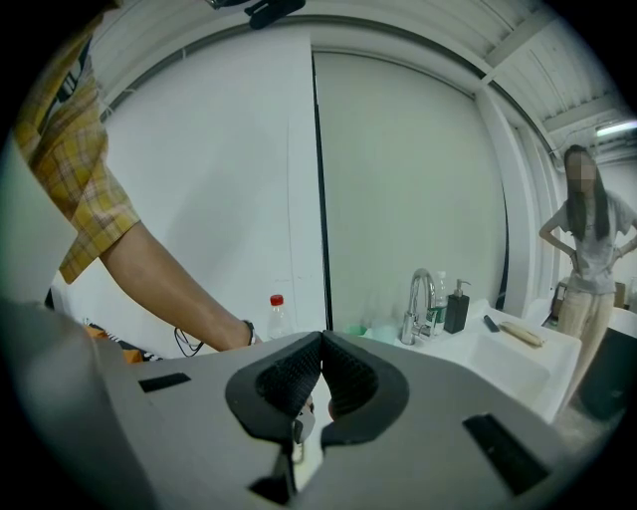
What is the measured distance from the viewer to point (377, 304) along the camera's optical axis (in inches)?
28.03

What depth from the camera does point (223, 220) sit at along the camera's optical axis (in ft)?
1.47

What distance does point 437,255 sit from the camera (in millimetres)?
722

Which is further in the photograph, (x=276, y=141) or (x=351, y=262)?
(x=351, y=262)

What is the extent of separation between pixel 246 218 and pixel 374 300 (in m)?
0.67

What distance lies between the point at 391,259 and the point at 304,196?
52.0cm

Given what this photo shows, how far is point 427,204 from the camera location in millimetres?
702

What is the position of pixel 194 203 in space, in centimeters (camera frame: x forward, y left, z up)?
(43.7, 45.4, 18.5)

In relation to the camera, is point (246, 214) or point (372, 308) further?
point (372, 308)

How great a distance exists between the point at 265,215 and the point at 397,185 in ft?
2.17

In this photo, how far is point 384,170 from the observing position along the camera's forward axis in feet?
2.22

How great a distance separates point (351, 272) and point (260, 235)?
438 mm

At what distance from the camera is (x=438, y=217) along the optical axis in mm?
710

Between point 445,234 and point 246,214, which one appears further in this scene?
point 445,234

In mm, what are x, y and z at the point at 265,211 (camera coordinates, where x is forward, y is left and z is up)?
(450, 173, 136)

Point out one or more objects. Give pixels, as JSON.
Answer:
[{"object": "person", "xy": [589, 249]}]

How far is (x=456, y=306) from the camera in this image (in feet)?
1.34

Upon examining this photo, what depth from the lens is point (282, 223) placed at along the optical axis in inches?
17.92
